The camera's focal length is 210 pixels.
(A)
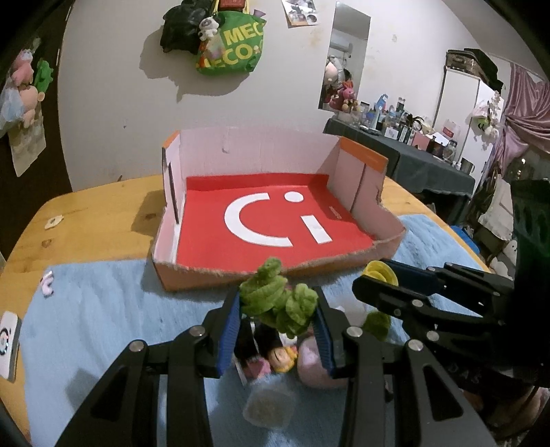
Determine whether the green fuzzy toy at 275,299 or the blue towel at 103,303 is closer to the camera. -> the green fuzzy toy
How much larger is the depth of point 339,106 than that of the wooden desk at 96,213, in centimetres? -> 90.9 centimeters
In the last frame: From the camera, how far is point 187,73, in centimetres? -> 82.6 centimeters
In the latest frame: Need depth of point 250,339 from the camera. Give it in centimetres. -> 14.2 centimeters
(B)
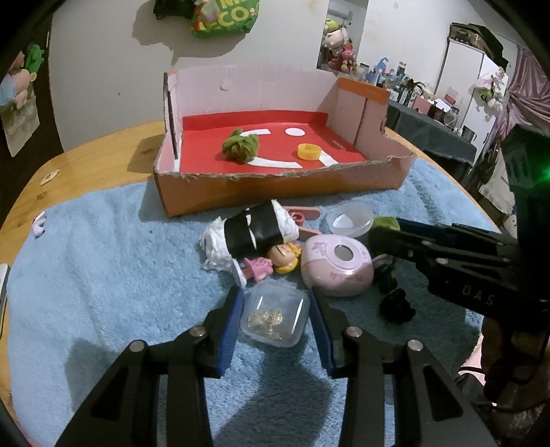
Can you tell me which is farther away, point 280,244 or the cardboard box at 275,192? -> the cardboard box at 275,192
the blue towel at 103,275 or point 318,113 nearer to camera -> the blue towel at 103,275
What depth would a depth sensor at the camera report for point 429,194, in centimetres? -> 24.9 centimeters
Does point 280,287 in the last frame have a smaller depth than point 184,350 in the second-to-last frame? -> no
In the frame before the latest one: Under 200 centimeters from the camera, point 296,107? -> yes
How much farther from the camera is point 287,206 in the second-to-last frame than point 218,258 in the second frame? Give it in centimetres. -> 19.6 centimeters
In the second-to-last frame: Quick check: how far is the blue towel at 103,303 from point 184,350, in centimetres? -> 17.3 centimeters
